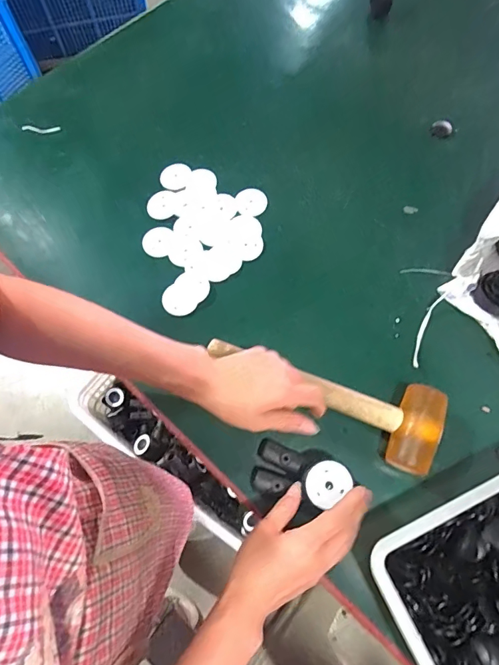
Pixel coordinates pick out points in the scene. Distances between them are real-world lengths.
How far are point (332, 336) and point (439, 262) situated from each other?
0.186 meters

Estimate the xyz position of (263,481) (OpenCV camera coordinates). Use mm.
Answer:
(15, 163, 459)

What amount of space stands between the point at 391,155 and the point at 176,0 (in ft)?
1.730

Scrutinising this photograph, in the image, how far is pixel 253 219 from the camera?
0.613 m

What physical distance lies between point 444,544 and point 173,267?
1.487 feet

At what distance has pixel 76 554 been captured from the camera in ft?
1.013

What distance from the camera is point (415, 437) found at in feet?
1.490

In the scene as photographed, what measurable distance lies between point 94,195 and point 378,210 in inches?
16.98

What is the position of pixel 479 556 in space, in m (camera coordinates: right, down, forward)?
(0.228, 0.222, 0.416)

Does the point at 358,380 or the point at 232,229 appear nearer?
the point at 358,380

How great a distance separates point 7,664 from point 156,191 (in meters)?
0.564

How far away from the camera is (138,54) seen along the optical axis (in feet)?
2.410

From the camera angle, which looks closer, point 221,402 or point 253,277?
point 221,402

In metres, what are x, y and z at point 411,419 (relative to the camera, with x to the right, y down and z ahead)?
(0.178, 0.095, 0.461)

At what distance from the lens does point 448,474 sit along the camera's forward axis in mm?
488

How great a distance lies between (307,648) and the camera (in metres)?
1.075

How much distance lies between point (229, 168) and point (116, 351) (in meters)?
0.403

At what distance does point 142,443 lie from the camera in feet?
3.365

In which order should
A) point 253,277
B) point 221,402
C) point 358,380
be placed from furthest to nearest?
point 253,277 → point 358,380 → point 221,402

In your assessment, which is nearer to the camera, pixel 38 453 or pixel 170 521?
pixel 38 453

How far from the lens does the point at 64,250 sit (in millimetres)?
599

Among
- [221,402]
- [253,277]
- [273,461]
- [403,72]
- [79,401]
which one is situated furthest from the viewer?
[79,401]

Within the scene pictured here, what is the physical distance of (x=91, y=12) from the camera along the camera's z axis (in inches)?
73.65
